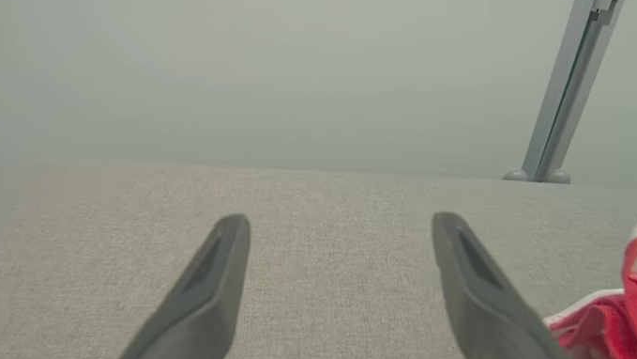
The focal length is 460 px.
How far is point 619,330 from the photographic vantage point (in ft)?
0.571

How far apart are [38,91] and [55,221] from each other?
0.363 m

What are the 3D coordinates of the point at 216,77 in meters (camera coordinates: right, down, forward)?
(-0.133, -0.134, 0.613)

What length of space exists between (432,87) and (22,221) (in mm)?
495

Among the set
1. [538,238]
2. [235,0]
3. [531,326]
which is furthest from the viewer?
[235,0]

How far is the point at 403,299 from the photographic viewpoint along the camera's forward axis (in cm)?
26.3

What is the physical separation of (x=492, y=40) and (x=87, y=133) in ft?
1.843

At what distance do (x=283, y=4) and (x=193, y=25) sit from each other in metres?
0.115

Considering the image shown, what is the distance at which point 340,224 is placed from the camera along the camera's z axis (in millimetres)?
331

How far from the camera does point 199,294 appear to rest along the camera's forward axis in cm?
8.0

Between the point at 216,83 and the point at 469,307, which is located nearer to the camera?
the point at 469,307

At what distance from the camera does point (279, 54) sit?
600 millimetres

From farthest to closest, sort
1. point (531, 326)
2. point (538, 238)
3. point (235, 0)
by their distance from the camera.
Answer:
point (235, 0) → point (538, 238) → point (531, 326)

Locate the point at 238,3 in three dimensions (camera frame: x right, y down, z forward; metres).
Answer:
(-0.097, -0.216, 0.566)

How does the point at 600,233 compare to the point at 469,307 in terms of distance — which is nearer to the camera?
the point at 469,307

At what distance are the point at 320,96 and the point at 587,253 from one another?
16.06 inches

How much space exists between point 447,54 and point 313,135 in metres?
0.215

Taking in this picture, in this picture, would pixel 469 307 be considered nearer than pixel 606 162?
Yes

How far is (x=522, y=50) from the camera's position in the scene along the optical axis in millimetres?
604

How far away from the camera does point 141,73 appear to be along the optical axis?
607 mm

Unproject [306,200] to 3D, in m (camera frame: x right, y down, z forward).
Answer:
(-0.009, 0.017, 0.361)

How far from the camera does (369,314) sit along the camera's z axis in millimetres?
254

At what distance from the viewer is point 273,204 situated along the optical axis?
1.163 feet
